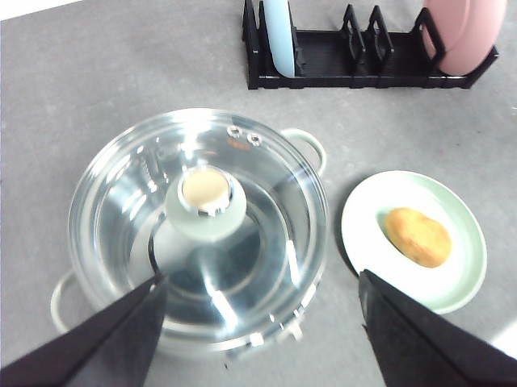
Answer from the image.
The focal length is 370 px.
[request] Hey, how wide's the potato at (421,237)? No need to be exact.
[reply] 6 cm
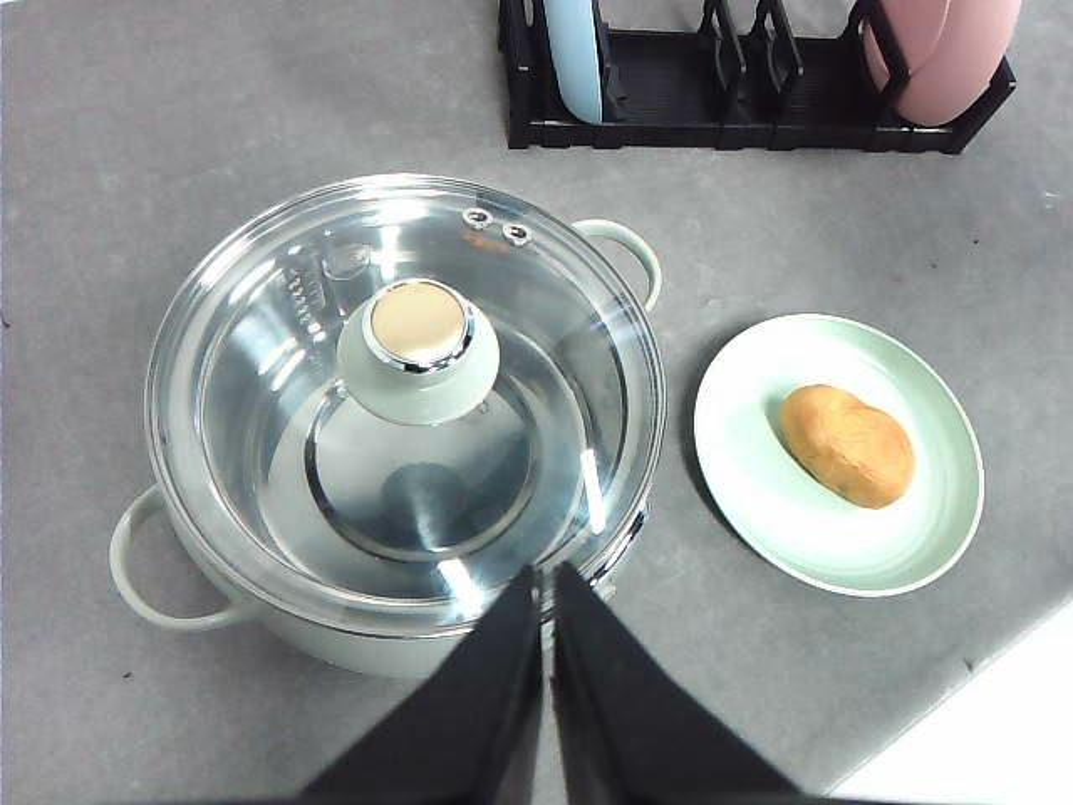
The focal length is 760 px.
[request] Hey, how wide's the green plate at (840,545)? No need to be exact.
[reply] 21 cm
